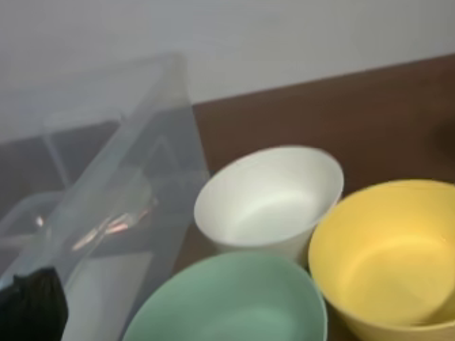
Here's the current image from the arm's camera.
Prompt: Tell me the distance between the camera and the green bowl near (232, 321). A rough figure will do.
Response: 30 cm.

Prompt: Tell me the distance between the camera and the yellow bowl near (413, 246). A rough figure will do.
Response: 32 cm.

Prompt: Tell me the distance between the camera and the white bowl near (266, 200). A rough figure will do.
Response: 40 cm.

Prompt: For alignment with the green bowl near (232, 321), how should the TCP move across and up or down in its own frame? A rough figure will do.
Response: Left: 3 cm, then down: 17 cm.

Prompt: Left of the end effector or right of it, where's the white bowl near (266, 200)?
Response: Left.

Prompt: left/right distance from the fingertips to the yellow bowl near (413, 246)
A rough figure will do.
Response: Right: 10 cm.

